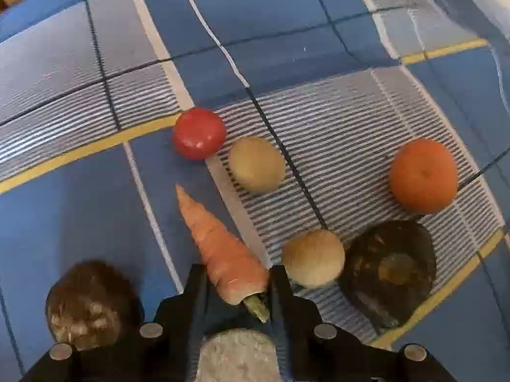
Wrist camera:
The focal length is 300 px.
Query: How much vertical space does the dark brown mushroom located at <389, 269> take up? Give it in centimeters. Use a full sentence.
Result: In this pose, the height of the dark brown mushroom located at <389, 269> is 2.9 centimetres.
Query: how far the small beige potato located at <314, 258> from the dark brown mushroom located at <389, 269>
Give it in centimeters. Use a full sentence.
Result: In the real scene, the small beige potato located at <314, 258> and the dark brown mushroom located at <389, 269> are separated by 3.5 centimetres, point to point.
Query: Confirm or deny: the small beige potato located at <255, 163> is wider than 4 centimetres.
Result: No.
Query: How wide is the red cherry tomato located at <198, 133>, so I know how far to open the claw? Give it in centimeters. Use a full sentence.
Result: The real width of the red cherry tomato located at <198, 133> is roughly 2.5 centimetres.
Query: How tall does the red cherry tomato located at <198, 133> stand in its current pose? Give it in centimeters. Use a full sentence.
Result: In this pose, the height of the red cherry tomato located at <198, 133> is 1.8 centimetres.
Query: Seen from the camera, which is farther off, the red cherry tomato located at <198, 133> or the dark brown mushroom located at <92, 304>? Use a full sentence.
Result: Out of the red cherry tomato located at <198, 133> and the dark brown mushroom located at <92, 304>, the one further from the camera is the red cherry tomato.
